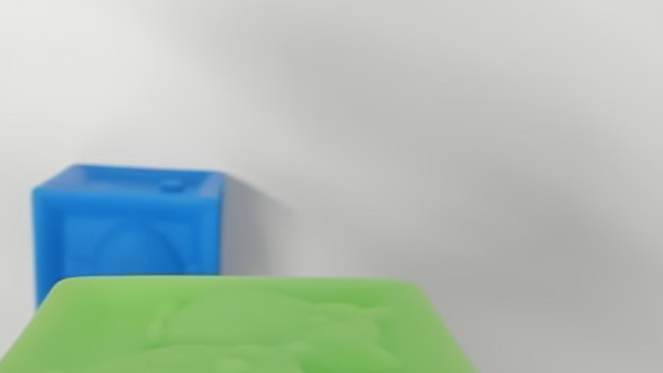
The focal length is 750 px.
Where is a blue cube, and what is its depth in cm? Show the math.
Location: (106, 220)
Endpoints: (35, 234), (220, 227)
Size in pixels = sqrt((220 - 35)**2 + (234 - 227)**2) = 185 px
Physical size ~ 5.4 cm
Depth = focal length * physical size / size in pixels = 750 * 5.4 / 185 = 21.9 cm
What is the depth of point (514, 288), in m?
0.280
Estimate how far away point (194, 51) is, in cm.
25.7
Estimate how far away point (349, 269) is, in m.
0.278
